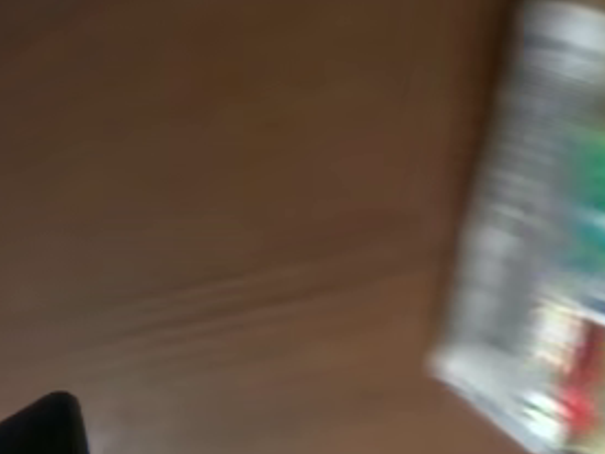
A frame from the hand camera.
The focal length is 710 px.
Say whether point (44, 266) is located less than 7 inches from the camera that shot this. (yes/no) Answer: No.
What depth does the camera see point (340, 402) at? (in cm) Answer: 38.7 centimeters.
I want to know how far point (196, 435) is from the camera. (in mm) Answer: 424 millimeters.
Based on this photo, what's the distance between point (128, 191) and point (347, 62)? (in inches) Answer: 5.7 inches.
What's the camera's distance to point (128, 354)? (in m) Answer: 0.427 meters.
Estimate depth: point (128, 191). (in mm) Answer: 402 millimeters.
